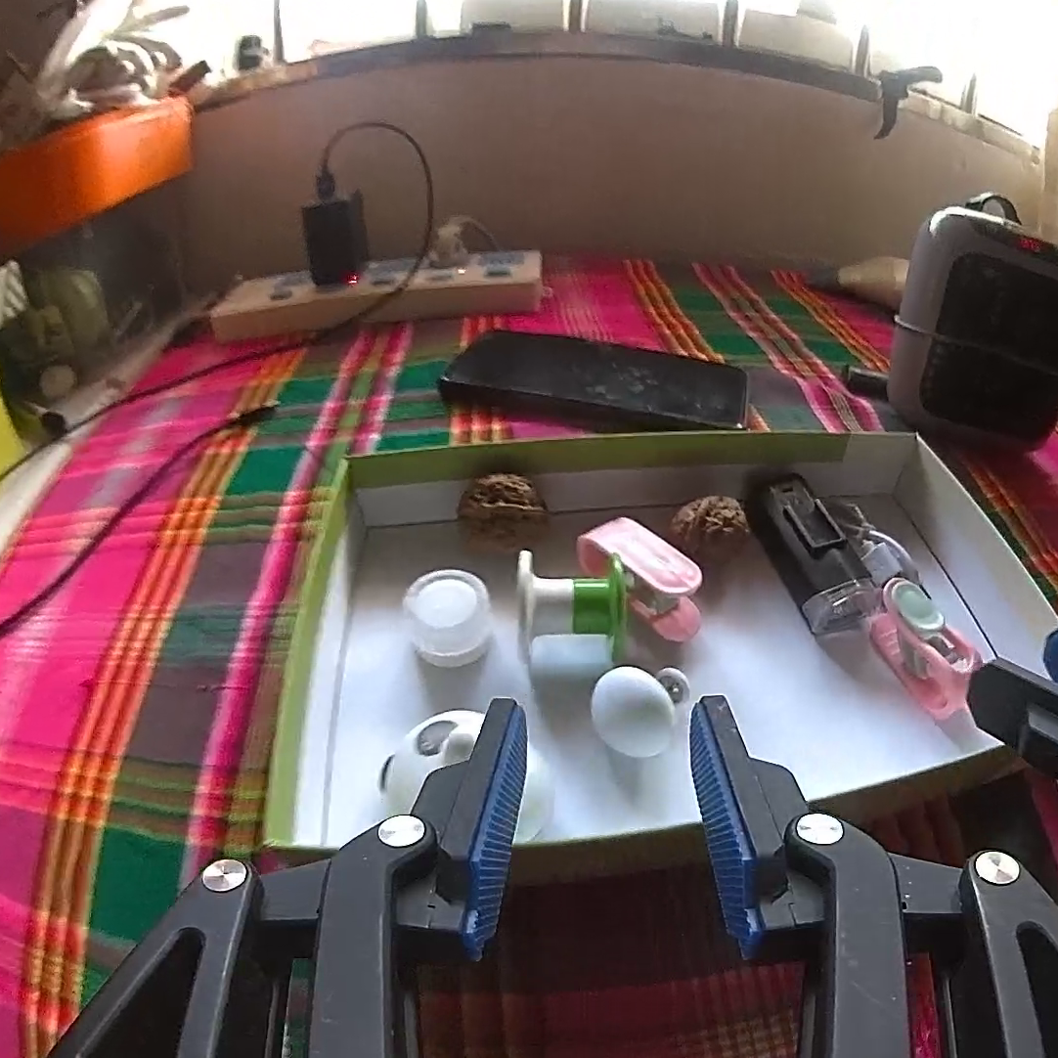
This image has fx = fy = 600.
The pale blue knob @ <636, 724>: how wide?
2.3 cm

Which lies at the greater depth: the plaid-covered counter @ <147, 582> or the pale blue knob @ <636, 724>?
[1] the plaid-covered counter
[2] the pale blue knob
1

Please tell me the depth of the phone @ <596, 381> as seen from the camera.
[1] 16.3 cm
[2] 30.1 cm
2

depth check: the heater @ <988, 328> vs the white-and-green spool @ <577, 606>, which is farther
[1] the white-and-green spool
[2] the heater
2

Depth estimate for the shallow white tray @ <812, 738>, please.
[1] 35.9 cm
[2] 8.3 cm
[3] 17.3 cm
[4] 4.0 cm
3

